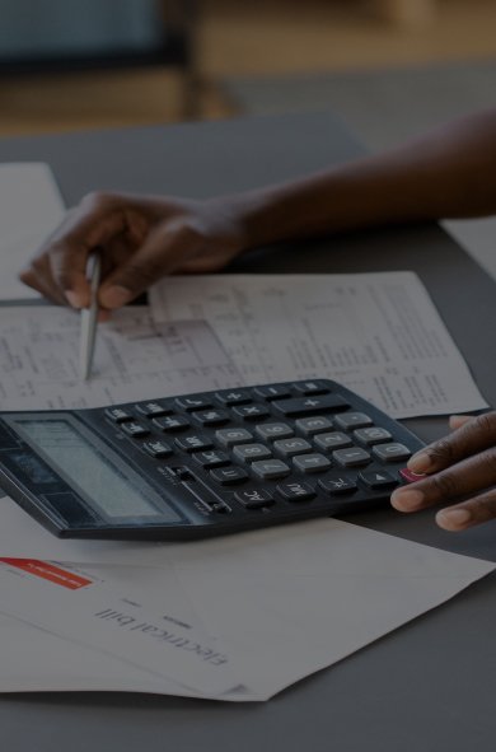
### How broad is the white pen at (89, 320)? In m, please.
0.008 m.

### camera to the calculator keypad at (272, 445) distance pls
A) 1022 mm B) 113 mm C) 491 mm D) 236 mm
A)

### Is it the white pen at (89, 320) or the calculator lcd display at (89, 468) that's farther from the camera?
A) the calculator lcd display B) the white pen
B)

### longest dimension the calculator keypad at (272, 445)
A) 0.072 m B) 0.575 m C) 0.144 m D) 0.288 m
C)

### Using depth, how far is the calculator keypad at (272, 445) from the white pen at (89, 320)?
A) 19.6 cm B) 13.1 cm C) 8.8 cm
A)

